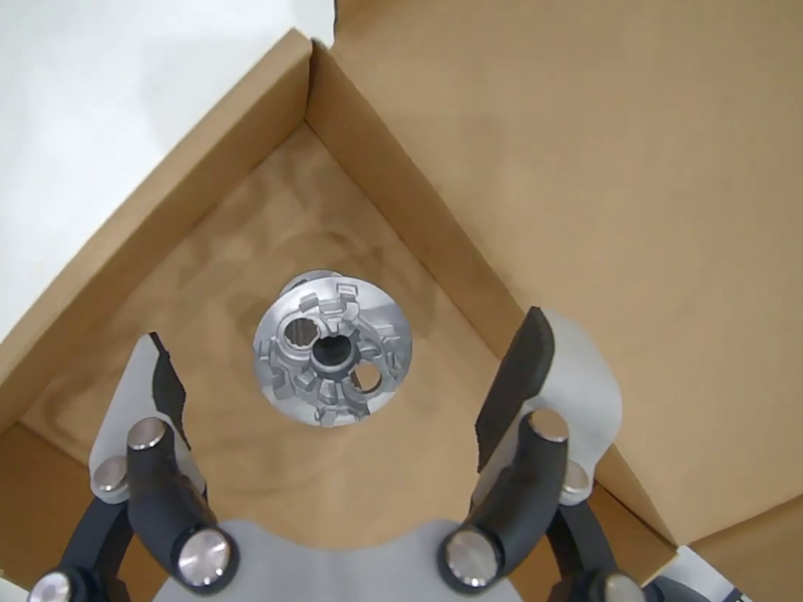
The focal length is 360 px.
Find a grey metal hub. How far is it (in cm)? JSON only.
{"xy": [315, 361], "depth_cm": 12.3}
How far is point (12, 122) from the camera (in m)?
0.148
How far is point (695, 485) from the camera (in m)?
0.171
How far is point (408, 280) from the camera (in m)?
0.190
